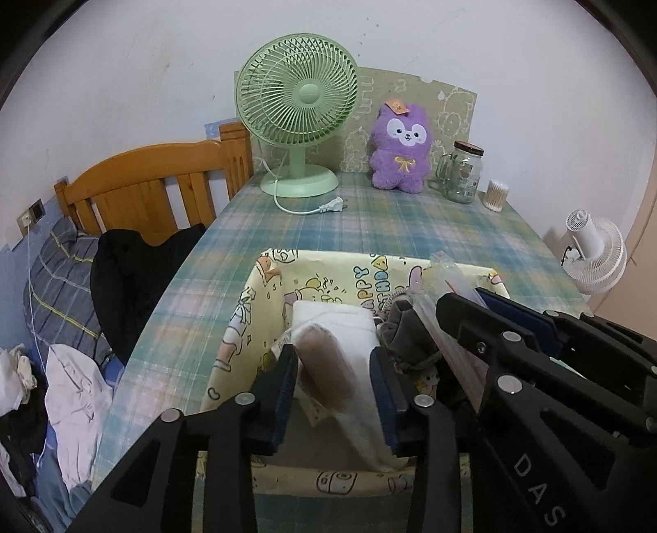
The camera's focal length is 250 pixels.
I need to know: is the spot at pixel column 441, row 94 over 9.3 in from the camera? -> Yes
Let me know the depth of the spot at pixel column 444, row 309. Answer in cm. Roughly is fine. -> Approx. 11 cm
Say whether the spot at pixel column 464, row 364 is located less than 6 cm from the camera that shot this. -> No
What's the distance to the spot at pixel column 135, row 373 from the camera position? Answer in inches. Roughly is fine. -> Approx. 8 in
